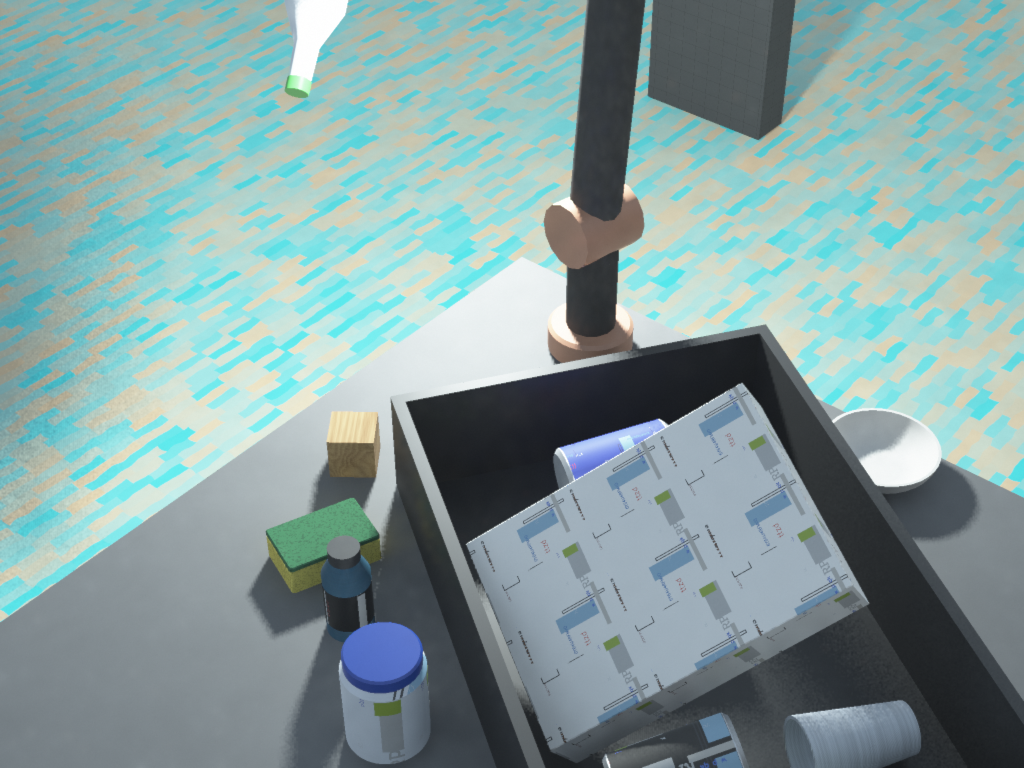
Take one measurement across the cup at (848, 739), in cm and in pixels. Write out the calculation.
Actual size: about 11.5 cm
Edge pixels: (785, 748), (919, 729)
Size in pixels = sqrt((919 - 785)^2 + (748 - 729)^2) = 135 px
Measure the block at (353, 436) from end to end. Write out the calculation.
Actual size: about 6.6 cm
Edge pixels: (352, 476), (354, 412)
Size in pixels = sqrt((354 - 352)^2 + (476 - 412)^2) = 64 px
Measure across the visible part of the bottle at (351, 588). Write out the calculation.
Actual size: about 4.3 cm
Edge pixels: (323, 591), (371, 586)
Size in pixels = sqrt((371 - 323)^2 + (591 - 586)^2) = 48 px
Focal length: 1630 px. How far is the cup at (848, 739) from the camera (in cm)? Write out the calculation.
Distance from the camera = focal length * actual size / size in pixels = 1630 * 11.5 / 135 = 138.9 cm
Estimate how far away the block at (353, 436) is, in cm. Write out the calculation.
Distance from the camera = focal length * actual size / size in pixels = 1630 * 6.6 / 64 = 168.1 cm
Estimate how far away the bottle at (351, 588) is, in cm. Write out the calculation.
Distance from the camera = focal length * actual size / size in pixels = 1630 * 4.3 / 48 = 146.0 cm
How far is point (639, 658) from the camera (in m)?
1.36
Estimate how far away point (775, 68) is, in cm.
326.8
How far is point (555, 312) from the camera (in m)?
1.85
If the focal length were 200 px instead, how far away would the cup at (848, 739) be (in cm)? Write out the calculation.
Distance from the camera = focal length * actual size / size in pixels = 200 * 11.5 / 135 = 17.0 cm
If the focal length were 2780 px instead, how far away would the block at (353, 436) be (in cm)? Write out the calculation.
Distance from the camera = focal length * actual size / size in pixels = 2780 * 6.6 / 64 = 286.7 cm
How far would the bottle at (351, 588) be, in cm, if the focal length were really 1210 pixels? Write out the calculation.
Distance from the camera = focal length * actual size / size in pixels = 1210 * 4.3 / 48 = 108.4 cm
